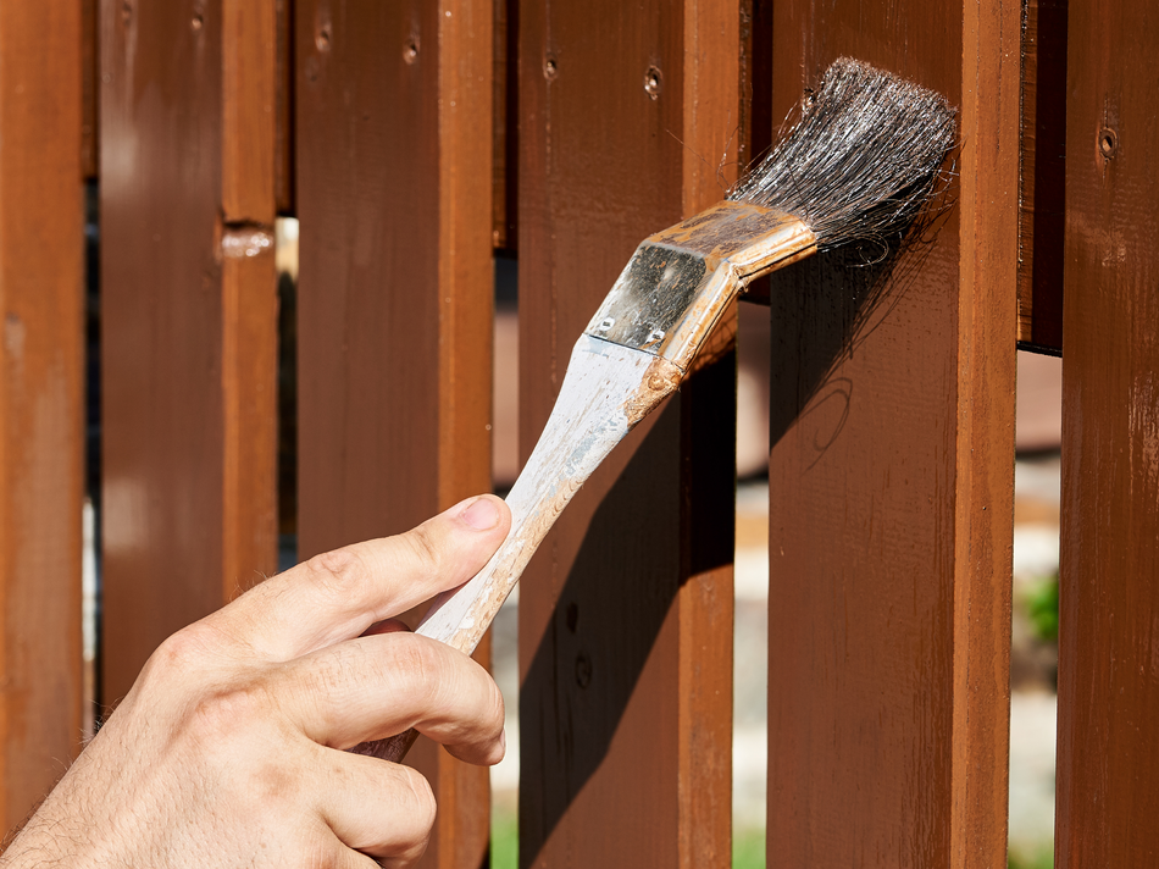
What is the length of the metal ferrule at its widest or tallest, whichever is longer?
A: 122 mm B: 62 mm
B: 62 mm
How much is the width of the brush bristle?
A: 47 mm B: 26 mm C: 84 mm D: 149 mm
A: 47 mm
